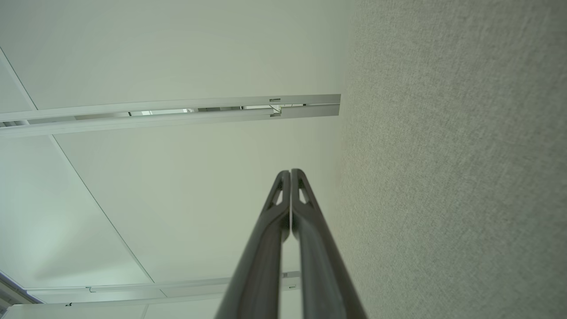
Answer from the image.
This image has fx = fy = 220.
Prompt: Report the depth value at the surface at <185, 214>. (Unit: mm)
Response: 957 millimetres

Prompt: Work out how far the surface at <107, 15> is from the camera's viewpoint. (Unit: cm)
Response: 56.5 centimetres

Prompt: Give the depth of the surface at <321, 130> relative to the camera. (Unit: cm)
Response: 78.4 centimetres

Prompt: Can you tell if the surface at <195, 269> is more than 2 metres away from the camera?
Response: No

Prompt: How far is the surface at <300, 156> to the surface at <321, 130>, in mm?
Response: 128 millimetres

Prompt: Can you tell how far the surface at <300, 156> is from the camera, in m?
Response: 0.839 metres

